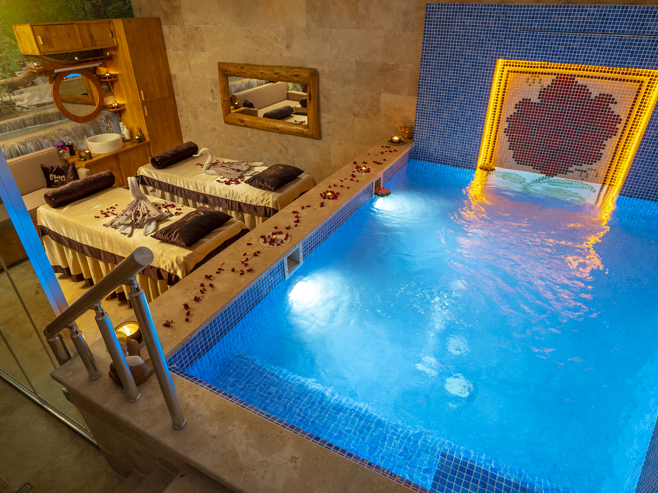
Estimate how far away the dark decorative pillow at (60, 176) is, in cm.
476.1
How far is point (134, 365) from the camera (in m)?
1.578
